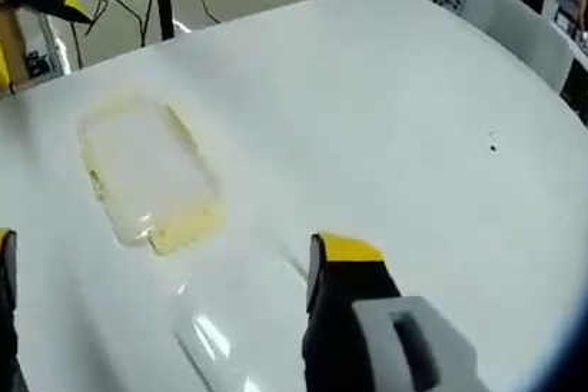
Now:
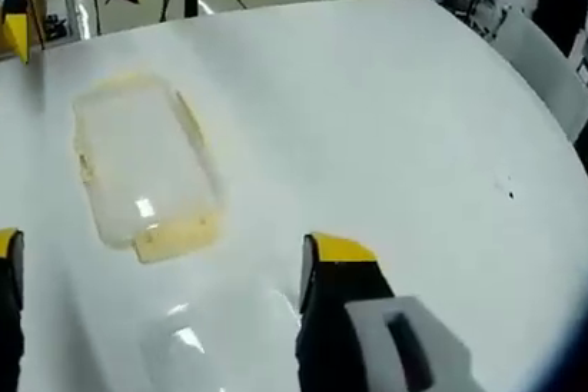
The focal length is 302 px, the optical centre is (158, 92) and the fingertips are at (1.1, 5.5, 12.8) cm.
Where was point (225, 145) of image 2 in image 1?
[217, 147]
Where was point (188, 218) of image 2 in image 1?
[193, 211]
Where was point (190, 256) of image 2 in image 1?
[200, 243]
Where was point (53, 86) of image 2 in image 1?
[53, 116]
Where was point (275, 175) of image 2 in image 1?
[266, 166]
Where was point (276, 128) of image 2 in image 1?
[261, 126]
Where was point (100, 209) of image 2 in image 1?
[115, 215]
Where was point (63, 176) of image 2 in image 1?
[78, 193]
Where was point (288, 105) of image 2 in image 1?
[270, 104]
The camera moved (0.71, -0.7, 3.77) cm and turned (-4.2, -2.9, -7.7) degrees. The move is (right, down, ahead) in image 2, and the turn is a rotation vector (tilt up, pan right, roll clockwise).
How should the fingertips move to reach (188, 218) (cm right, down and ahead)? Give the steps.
Match in image 1: (193, 211)
Lens distortion: small
With the camera's turn undone = (193, 211) rotated by (4.2, 2.9, 7.7) degrees = (193, 191)
Parallax in y = 191 - 218 = -27 px
Pixels from centre = 191 - 92 = 99 px
Depth = (focal length * move down - pixels from centre * move ahead) / parallax = (302 * (-0.7) - 99 * 3.77) / (-27) = (-211.4 - 373.23) / (-27) = -584.63 / (-27) = 21.7 cm
Right of the camera: about 2.3 cm
Down from the camera: about 9.6 cm
From the fingertips = (right, down, depth) - fingertips = (2.3, 9.6, 21.7) - (1.1, 5.5, 12.8) = (1.2, 4.1, 8.9) cm
If I closed now, would that point be between the fingertips? no
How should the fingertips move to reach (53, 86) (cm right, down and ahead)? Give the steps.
Match in image 1: (53, 116)
Lens distortion: small
With the camera's turn undone = (53, 116) rotated by (4.2, 2.9, 7.7) degrees = (69, 81)
Parallax in x = 69 - 53 = 16 px
Pixels from centre = 69 - 158 = -89 px
Depth = (focal length * move right - pixels from centre * move ahead) / parallax = (302 * 0.71 - (-89) * 3.77) / 16 = (214.42 - (-335.53)) / 16 = 549.95 / 16 = 34.4 cm
Right of the camera: about -12.5 cm
Down from the camera: about -0.7 cm
From the fingertips = (right, down, depth) - fingertips = (-12.5, -0.7, 34.4) - (1.1, 5.5, 12.8) = (-13.6, -6.2, 21.6) cm
If I closed now, would that point be between the fingertips? no
